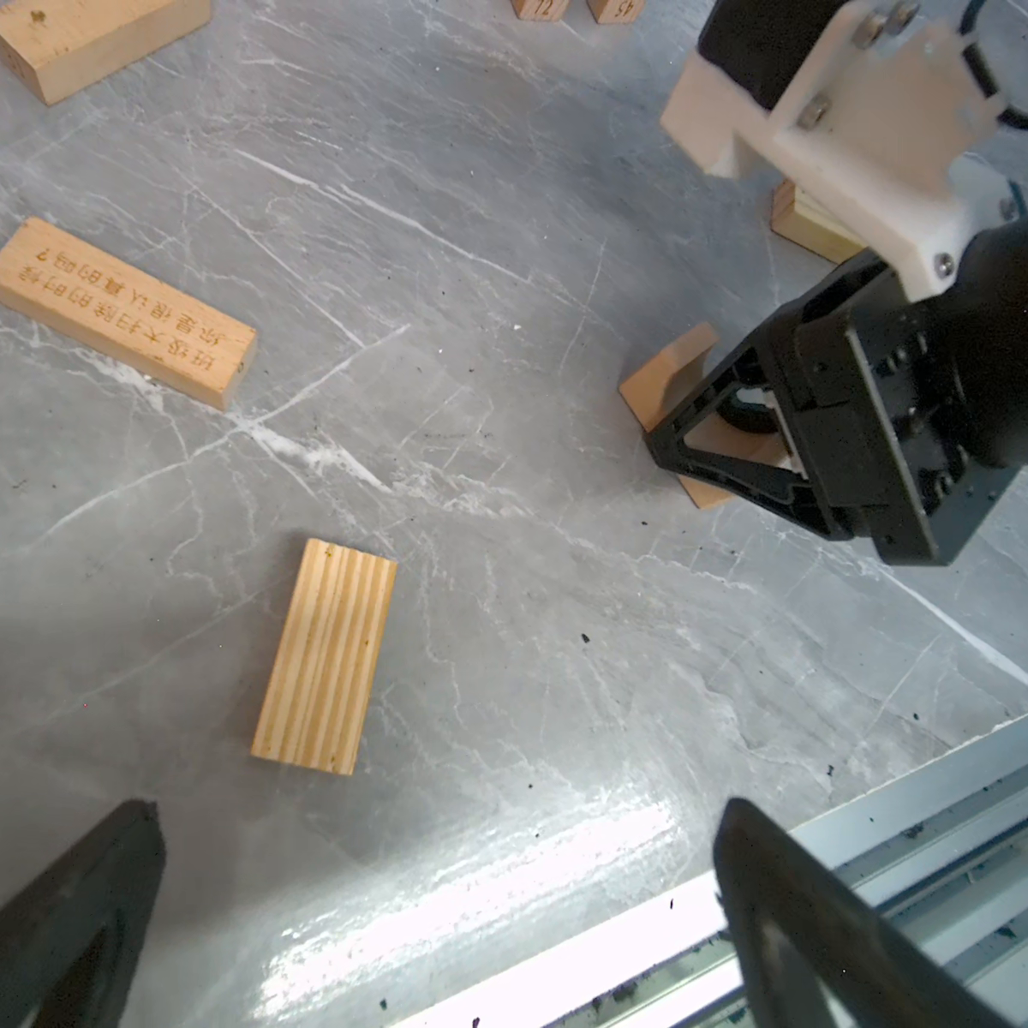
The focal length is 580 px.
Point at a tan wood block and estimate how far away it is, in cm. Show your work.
Location: (50, 276)
Edges: (100, 351), (141, 272)
Size in pixels = sqrt((141 - 100)^2 + (351 - 272)^2) = 89 px
True size: about 2.7 cm
Distance = focal length * true size / size in pixels = 580 * 2.7 / 89 = 17.6 cm
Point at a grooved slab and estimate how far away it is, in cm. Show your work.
Location: (313, 712)
Edges: (279, 646), (374, 669)
Size in pixels = sqrt((374 - 279)^2 + (669 - 646)^2) = 98 px
True size: about 2.9 cm
Distance = focal length * true size / size in pixels = 580 * 2.9 / 98 = 17.2 cm
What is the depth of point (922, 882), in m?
0.233
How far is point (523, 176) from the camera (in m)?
0.259
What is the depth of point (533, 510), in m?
0.218
